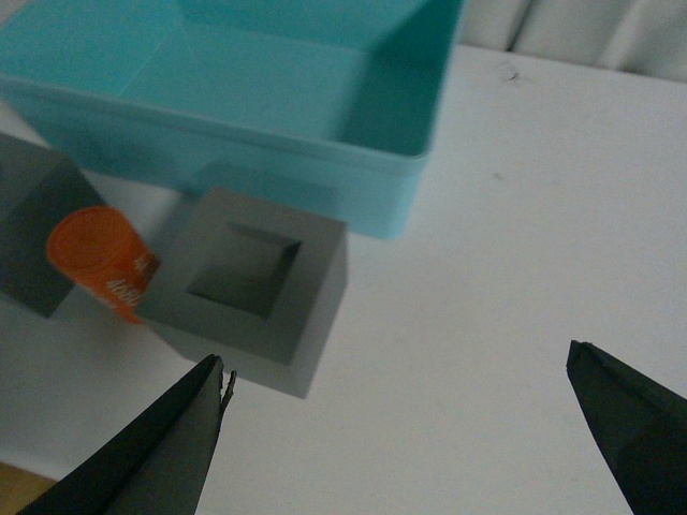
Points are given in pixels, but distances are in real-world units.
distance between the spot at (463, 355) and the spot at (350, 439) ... 9.5 cm
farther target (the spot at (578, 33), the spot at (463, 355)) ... the spot at (578, 33)
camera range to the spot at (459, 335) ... 30.2 cm
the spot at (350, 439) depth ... 26.8 cm
